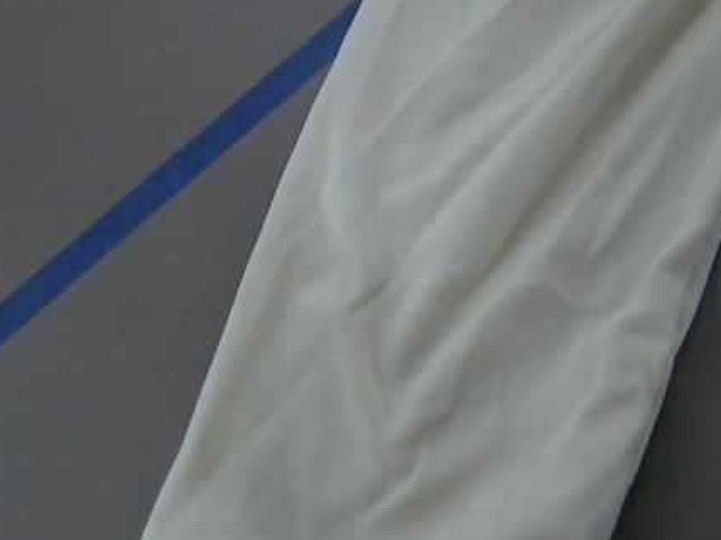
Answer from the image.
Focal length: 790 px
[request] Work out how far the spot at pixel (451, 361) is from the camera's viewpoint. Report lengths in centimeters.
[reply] It's about 17.9 cm away.
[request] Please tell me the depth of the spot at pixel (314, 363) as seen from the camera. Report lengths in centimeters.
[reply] Around 18.6 cm.
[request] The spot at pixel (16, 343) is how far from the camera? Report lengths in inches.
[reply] 8.1 in.
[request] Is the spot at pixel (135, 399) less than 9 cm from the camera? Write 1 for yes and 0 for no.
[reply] 0
